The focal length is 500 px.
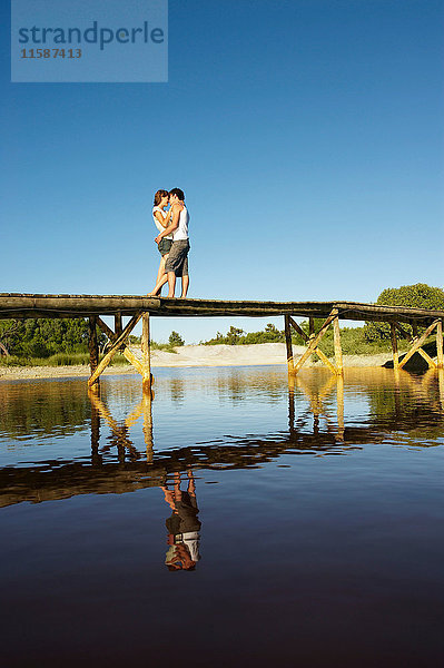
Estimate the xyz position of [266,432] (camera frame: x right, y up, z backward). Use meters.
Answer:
(0.67, -1.48, -7.55)

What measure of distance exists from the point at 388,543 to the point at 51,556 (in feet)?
6.51

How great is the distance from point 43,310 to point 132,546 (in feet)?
43.4

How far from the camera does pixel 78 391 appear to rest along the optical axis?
59.3ft

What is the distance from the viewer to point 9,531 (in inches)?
134

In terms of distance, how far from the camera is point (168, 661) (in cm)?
190

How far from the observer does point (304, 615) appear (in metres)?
2.20

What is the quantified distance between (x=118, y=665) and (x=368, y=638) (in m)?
0.98

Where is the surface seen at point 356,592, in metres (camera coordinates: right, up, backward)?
(0.63, -1.22, -2.37)

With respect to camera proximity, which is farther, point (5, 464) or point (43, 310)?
point (43, 310)

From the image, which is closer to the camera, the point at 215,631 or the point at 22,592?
the point at 215,631

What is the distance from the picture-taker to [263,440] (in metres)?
6.88

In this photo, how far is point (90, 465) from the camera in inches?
217

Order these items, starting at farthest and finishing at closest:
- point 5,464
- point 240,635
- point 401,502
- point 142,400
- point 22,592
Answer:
point 142,400 → point 5,464 → point 401,502 → point 22,592 → point 240,635

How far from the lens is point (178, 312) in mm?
17547

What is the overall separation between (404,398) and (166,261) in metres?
7.71

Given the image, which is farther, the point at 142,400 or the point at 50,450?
the point at 142,400

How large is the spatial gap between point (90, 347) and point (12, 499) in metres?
14.5

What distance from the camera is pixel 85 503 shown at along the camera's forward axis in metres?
4.07

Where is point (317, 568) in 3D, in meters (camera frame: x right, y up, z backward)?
(0.51, -1.24, -2.67)

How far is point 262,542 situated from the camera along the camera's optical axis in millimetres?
3045

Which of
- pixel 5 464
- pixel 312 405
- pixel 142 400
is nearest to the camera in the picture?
pixel 5 464

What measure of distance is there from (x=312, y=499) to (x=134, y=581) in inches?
71.5
